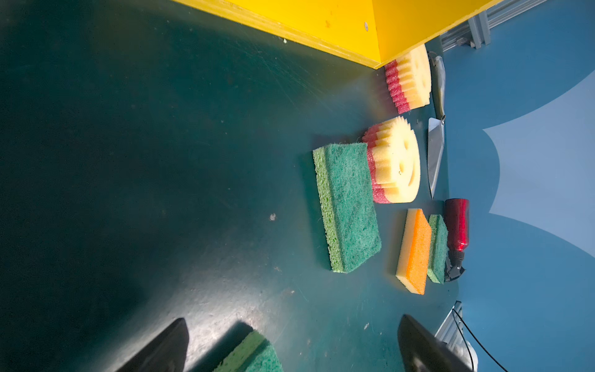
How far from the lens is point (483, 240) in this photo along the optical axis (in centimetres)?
58.7

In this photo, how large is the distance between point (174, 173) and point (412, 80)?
338 millimetres

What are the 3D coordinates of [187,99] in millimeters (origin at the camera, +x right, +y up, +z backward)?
(-63, 61, -126)

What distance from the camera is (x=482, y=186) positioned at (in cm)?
58.0

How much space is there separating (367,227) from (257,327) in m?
0.14

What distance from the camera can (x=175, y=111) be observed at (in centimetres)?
12.1

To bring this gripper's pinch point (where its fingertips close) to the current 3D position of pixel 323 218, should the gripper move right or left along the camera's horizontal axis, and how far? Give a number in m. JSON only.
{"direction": "right", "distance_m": 0.031}

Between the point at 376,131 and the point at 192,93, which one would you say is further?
the point at 376,131

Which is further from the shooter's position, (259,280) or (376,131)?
(376,131)

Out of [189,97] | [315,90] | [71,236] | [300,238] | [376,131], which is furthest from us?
[376,131]

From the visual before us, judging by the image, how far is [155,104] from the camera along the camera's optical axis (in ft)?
0.38

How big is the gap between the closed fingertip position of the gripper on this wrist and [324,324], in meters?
0.13

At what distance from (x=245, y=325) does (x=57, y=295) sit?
9.8 cm

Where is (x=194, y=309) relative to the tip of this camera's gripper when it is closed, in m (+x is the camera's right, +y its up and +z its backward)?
(-0.058, -0.005, -0.030)

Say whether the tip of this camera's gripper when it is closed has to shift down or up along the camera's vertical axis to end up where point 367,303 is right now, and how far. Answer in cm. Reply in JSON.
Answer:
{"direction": "down", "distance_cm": 6.0}

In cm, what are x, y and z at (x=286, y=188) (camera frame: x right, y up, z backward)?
(-0.5, 1.5, -17.6)

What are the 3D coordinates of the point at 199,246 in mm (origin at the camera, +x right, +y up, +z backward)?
(-57, -22, -128)

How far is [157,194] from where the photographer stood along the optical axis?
114mm

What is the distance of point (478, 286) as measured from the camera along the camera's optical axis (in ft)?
1.97

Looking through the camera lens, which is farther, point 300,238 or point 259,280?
point 300,238

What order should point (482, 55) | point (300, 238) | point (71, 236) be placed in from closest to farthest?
point (71, 236) → point (300, 238) → point (482, 55)

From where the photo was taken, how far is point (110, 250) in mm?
100

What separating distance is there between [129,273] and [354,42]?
0.29 meters

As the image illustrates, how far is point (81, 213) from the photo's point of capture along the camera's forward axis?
0.308 feet

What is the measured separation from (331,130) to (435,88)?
0.40m

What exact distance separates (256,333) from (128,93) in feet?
0.50

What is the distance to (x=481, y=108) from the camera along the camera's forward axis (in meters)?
0.57
